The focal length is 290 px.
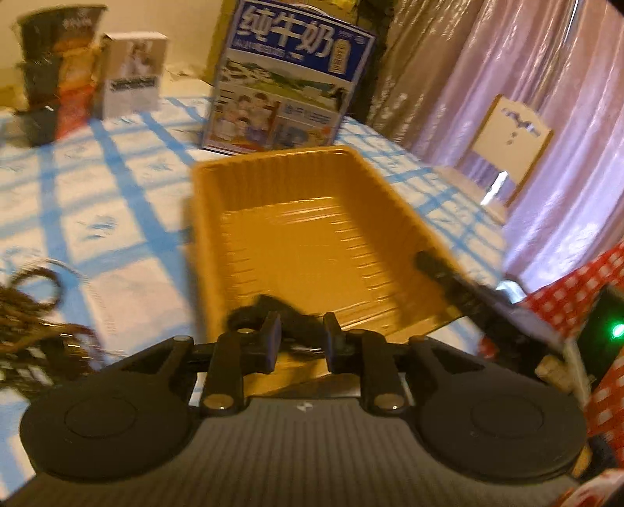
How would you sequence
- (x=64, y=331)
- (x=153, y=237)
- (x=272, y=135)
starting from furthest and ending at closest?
(x=272, y=135) > (x=153, y=237) > (x=64, y=331)

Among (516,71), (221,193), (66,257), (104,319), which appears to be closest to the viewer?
(104,319)

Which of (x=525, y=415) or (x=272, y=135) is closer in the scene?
(x=525, y=415)

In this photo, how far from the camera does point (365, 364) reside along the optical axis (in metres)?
0.078

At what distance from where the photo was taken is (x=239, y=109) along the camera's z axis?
1.402 feet

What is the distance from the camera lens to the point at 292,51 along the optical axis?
0.369 meters

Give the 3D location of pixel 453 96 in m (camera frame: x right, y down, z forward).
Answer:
(0.854, -0.864, 1.334)

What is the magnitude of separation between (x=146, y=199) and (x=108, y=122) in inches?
11.96

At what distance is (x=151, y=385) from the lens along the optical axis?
6.0 cm

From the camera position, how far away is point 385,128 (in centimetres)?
175.2

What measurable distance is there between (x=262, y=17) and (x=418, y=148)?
1484 millimetres

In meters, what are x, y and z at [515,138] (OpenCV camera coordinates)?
(1.085, -0.558, 1.118)

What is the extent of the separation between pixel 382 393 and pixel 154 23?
128.8 centimetres

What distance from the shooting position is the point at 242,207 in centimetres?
35.7

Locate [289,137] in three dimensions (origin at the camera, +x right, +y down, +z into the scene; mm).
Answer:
(-24, -184, 463)

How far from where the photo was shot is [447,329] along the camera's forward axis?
0.318 metres

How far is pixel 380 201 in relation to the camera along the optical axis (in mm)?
312

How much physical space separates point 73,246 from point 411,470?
32.7 cm

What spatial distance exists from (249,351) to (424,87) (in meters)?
1.865

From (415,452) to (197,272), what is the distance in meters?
0.262

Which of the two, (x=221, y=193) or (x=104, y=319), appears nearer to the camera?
(x=104, y=319)

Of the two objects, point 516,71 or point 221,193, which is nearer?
point 221,193

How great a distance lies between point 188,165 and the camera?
40.9 centimetres
